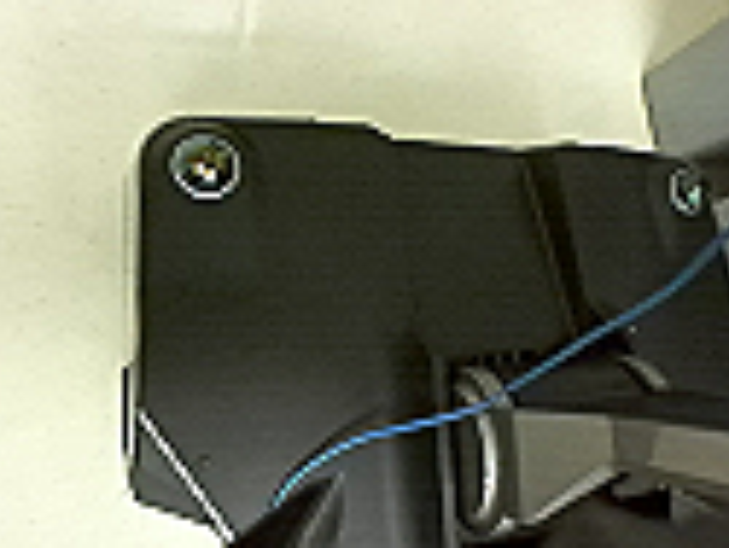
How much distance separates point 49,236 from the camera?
2.206 feet

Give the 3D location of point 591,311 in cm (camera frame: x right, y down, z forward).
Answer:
(23.3, 3.9, 52.2)

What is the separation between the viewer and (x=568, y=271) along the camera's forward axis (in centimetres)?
54.4

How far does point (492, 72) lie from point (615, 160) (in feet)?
1.294

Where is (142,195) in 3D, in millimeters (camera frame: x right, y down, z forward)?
(-174, -62, 437)

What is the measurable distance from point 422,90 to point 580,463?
688mm

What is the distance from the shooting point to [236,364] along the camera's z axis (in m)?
0.426

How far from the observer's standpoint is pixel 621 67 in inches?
39.15

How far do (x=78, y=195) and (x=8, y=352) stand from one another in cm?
19.9

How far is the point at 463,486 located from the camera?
1.267 ft

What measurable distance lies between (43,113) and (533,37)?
0.782m

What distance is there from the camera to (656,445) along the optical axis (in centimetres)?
26.4

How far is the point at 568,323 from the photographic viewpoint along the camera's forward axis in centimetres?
53.4

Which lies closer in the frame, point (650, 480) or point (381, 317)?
point (650, 480)

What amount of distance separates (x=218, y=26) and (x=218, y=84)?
8.9 centimetres

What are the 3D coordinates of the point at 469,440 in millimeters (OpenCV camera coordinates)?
(78, 123, 384)

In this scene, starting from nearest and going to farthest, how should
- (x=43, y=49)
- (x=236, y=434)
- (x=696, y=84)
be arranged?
(x=236, y=434) < (x=43, y=49) < (x=696, y=84)

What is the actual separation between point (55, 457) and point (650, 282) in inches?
27.30

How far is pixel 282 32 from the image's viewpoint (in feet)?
2.630

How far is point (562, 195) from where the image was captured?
55.4cm

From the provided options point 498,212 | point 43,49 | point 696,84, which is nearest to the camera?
point 498,212

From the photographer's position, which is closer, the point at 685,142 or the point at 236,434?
the point at 236,434

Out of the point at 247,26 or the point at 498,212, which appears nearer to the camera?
the point at 498,212
